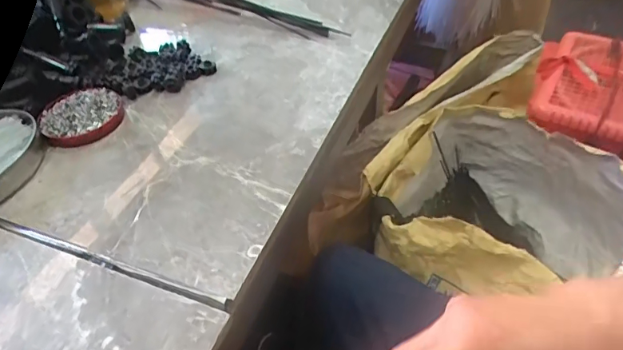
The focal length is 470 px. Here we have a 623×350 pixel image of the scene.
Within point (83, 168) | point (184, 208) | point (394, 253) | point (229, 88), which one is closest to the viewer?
point (184, 208)

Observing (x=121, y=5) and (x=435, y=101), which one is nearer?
(x=121, y=5)

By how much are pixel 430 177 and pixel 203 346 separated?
51.3 cm

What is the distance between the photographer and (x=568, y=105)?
867 millimetres

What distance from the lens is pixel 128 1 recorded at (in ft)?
2.137

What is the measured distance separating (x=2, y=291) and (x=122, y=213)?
10.0cm

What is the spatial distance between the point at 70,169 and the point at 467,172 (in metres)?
0.604

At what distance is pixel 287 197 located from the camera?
394mm

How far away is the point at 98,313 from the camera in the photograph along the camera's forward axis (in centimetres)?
32.9

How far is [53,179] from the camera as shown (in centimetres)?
42.7

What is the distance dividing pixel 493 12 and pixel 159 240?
1286 mm

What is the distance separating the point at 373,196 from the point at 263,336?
16.76 inches

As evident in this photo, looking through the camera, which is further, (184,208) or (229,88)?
(229,88)

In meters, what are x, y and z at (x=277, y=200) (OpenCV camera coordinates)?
(-0.029, 0.021, 0.392)

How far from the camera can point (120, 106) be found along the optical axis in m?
0.482

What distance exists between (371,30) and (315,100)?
5.56 inches

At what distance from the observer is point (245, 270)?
346 mm

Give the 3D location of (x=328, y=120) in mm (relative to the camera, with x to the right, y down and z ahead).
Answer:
(17, -54, 460)

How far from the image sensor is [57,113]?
1.550ft

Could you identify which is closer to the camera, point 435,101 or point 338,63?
point 338,63

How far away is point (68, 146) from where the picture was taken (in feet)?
1.495

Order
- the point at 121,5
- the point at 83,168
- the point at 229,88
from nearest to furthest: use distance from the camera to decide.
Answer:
the point at 83,168
the point at 229,88
the point at 121,5

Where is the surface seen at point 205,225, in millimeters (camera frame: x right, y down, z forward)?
(-85, 41, 376)
